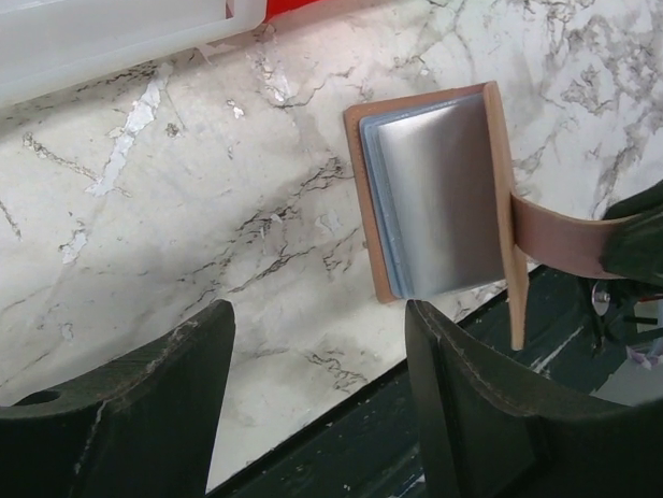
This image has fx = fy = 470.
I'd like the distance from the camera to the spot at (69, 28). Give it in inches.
roughly 5.2 inches
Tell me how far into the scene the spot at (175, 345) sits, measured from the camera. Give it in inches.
roughly 4.0 inches
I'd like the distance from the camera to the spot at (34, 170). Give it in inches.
roughly 6.3 inches
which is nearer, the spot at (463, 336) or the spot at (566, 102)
the spot at (463, 336)
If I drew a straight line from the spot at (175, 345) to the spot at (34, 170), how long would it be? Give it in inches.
roughly 4.0 inches
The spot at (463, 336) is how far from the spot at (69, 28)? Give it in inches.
roughly 5.3 inches
